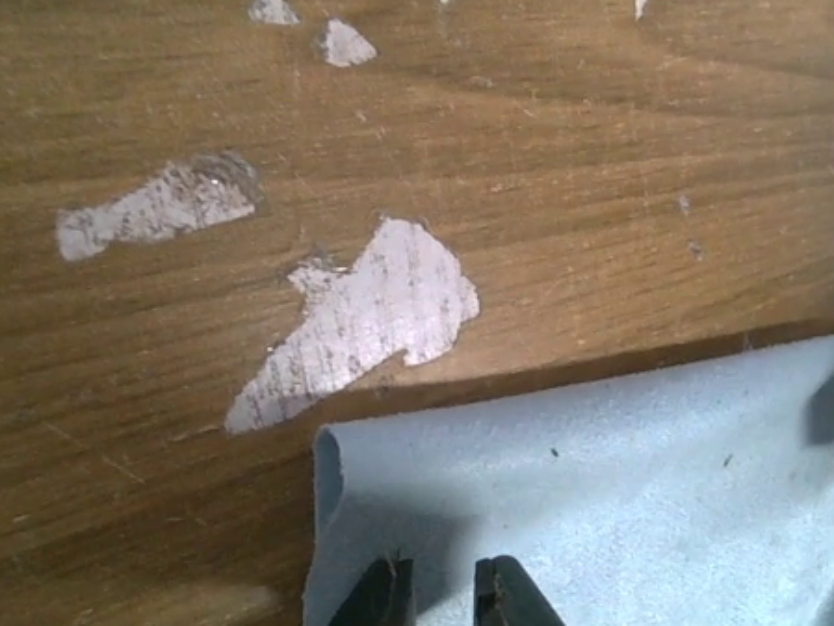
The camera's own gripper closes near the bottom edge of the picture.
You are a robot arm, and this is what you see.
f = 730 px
The photo places the pale blue cleaning cloth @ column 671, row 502 at a depth of 12.1 cm.
Relative to my fingers, the pale blue cleaning cloth is on my right.
